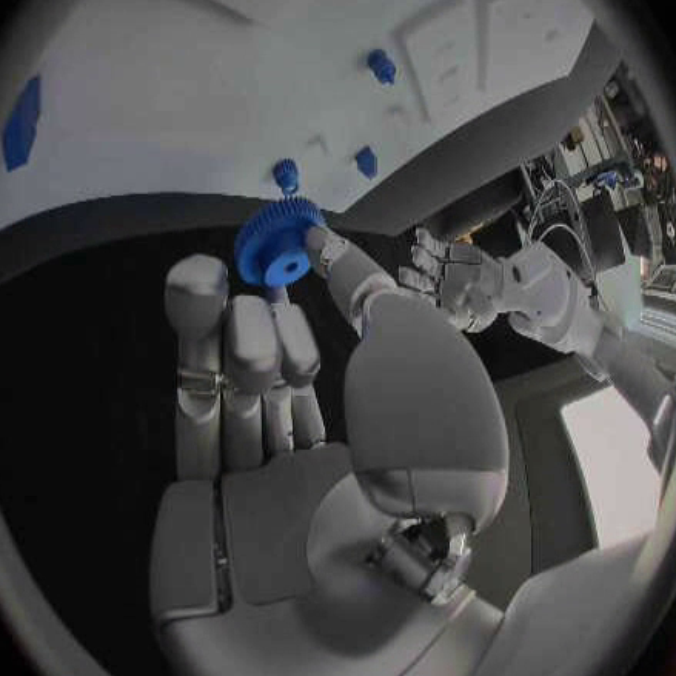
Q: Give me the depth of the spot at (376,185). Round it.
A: 11 in.
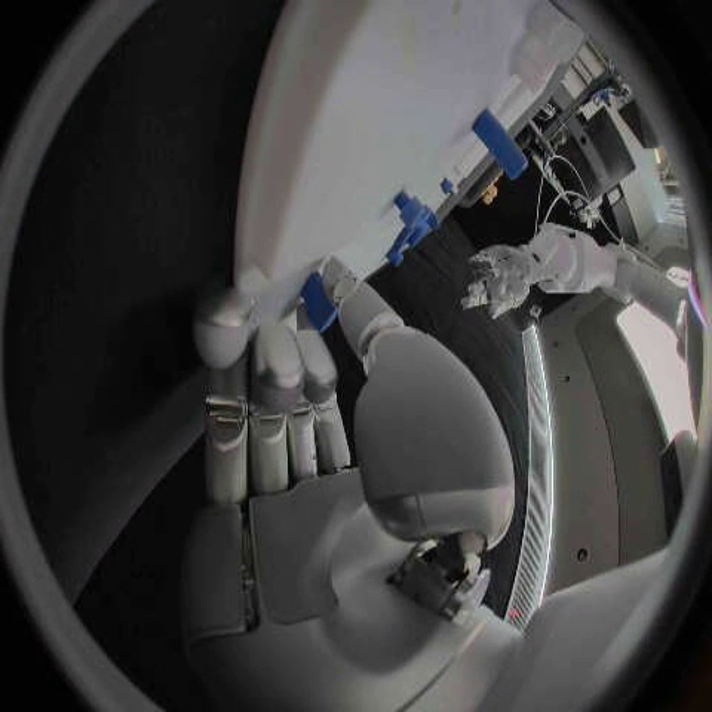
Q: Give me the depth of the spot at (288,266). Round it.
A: 3 in.
